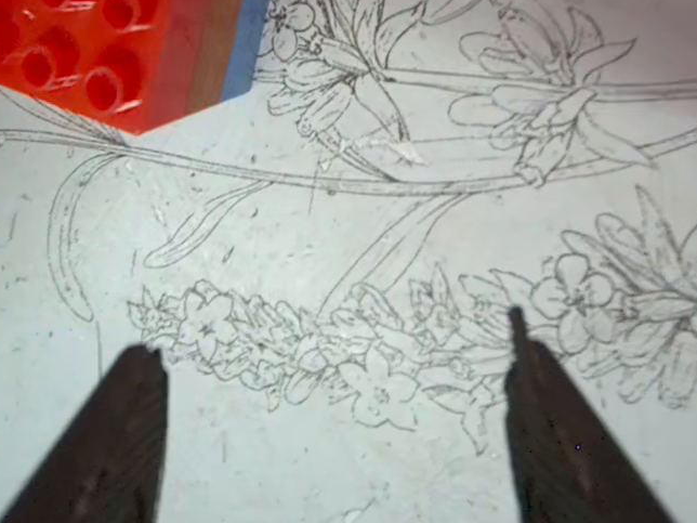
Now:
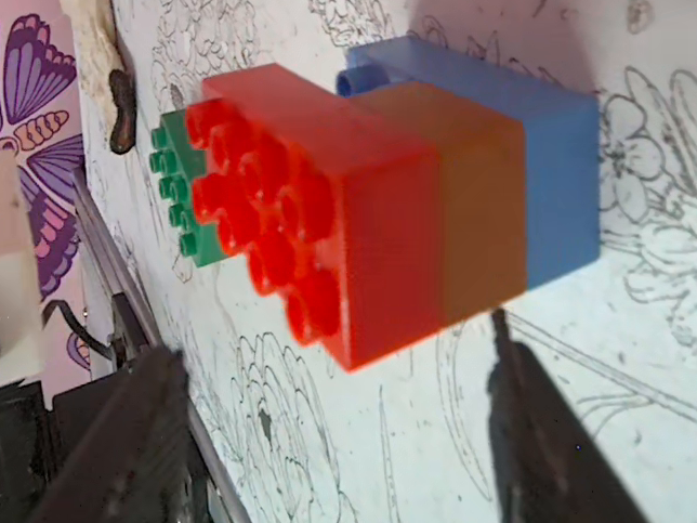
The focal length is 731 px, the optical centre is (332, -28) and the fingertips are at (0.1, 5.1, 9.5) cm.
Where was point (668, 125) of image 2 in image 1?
out of view
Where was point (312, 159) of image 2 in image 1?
out of view
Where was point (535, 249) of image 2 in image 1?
[230, 73]
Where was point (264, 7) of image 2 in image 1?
out of view
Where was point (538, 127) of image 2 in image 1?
out of view
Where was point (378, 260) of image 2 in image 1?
[167, 49]
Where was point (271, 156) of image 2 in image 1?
out of view
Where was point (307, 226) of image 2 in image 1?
[138, 20]
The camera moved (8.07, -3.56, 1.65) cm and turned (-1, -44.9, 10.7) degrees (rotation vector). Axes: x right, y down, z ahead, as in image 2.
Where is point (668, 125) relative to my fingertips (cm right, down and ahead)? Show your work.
In image 1: out of view, so can't triangulate
Estimated depth: about 12.7 cm
Right of the camera: about 5.8 cm
Down from the camera: about 2.5 cm
From the fingertips = (right, down, depth) - fingertips = (5.8, 2.5, 12.7) - (0.1, 5.1, 9.5) = (5.7, -2.6, 3.2) cm
Between the fingers? no
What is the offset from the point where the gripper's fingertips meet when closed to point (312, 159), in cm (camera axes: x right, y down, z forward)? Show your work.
In image 1: out of view, so can't triangulate
Estimated depth: about 12.0 cm
Right of the camera: about -0.3 cm
Down from the camera: about 2.9 cm
From the fingertips = (right, down, depth) - fingertips = (-0.3, 2.9, 12.0) - (0.1, 5.1, 9.5) = (-0.4, -2.2, 2.5) cm
Between the fingers? no
